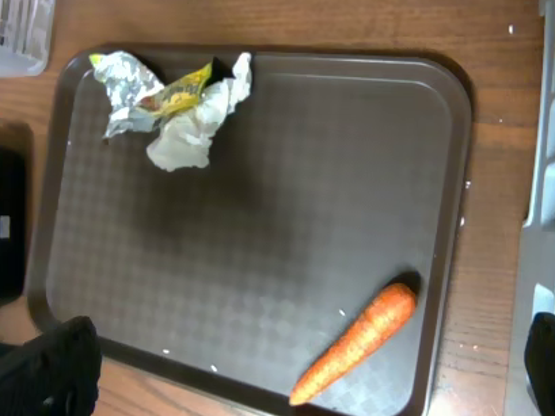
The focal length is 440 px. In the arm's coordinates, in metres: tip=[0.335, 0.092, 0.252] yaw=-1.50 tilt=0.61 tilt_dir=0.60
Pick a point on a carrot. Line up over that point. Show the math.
Carrot: pixel (386, 315)
Going straight down, the gripper lands at: (416, 265)
Offset right in the picture ≈ -0.019 m
Offset up in the picture ≈ -0.034 m
Picture right, in the arm's axes = (cos(yaw), sin(yaw)) = (cos(-1.50), sin(-1.50)) = (0.071, -0.997)
Picture up, in the arm's axes = (-sin(yaw), cos(yaw)) = (0.997, 0.071)
Move = offset right × picture right + offset up × picture up = -0.019 × (0.071, -0.997) + (-0.034) × (0.997, 0.071) = (-0.035, 0.017) m
Goal = tip + move = (0.335, 0.092) + (-0.035, 0.017) = (0.300, 0.109) m
Distance to move = √((-0.035)² + 0.017²) = 0.039 m
Already lined up (within 0.02 m)? 0.039 ≥ 0.02, so no
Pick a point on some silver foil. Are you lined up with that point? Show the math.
Silver foil: pixel (133, 84)
Going straight down, the gripper lands at: (416, 265)
Offset right in the picture ≈ -0.257 m
Offset up in the picture ≈ 0.166 m
Picture right, in the arm's axes = (cos(yaw), sin(yaw)) = (cos(-1.50), sin(-1.50)) = (0.071, -0.997)
Picture up, in the arm's axes = (-sin(yaw), cos(yaw)) = (0.997, 0.071)
Move = offset right × picture right + offset up × picture up = -0.257 × (0.071, -0.997) + 0.166 × (0.997, 0.071) = (0.147, 0.268) m
Goal = tip + move = (0.335, 0.092) + (0.147, 0.268) = (0.482, 0.360) m
Distance to move = √(0.147² + 0.268²) = 0.306 m
Lined up (within 0.02 m)? 0.306 ≥ 0.02, so no
